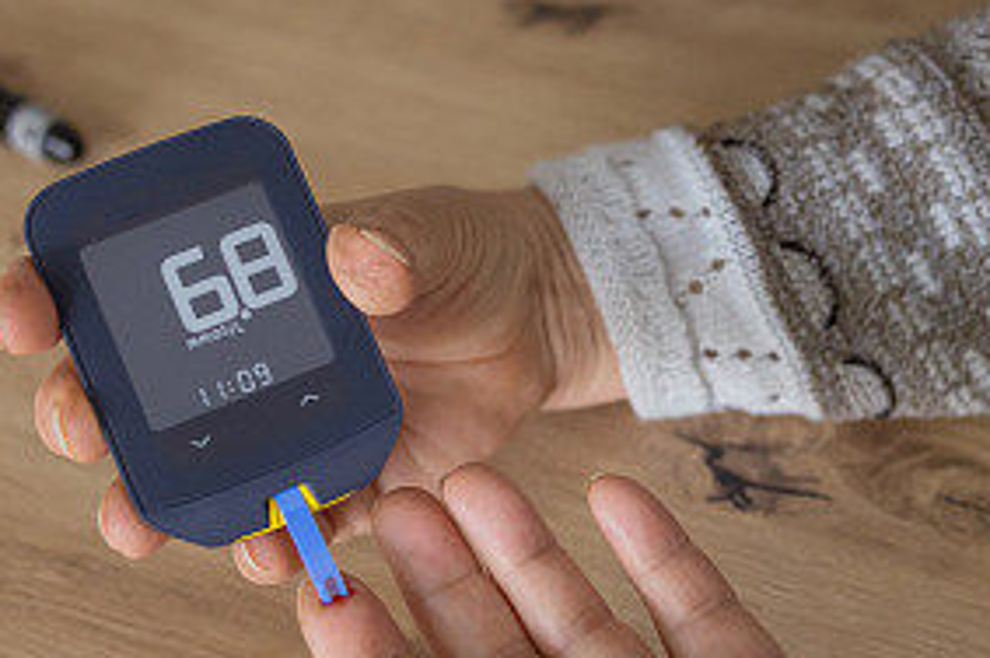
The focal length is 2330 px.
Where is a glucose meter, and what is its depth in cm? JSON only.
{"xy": [218, 337], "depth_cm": 59.1}
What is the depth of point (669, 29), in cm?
74.9
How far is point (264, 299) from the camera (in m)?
0.594
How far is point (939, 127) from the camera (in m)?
0.657
